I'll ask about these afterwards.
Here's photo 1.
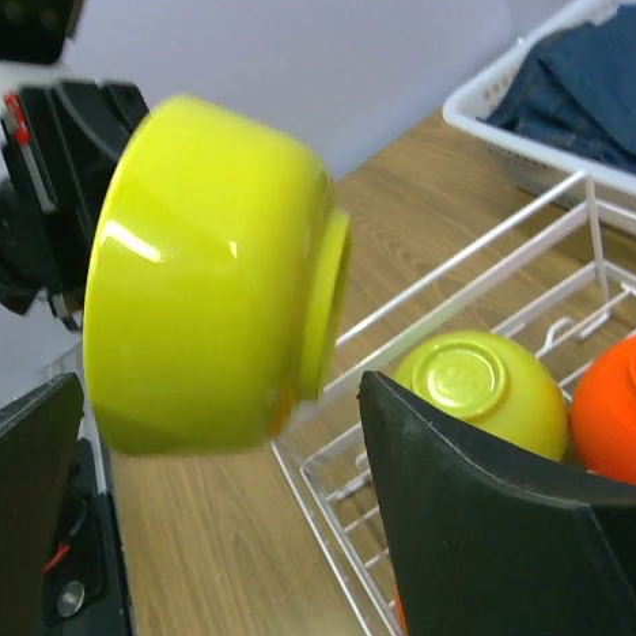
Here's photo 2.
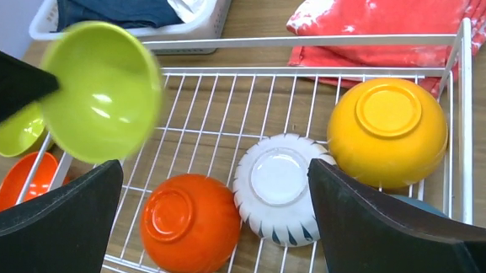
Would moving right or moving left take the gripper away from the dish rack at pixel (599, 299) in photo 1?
left
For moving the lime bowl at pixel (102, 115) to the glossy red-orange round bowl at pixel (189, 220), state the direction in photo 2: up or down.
down
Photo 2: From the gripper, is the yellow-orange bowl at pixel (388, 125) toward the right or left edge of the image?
right
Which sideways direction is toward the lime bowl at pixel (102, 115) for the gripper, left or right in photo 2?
left
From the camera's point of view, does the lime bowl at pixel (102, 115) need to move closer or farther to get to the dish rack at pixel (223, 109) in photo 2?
farther
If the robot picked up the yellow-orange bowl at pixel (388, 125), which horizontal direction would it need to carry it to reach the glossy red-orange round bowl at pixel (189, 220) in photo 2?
left
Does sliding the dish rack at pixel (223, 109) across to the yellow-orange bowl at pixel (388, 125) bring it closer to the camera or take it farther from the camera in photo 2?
closer
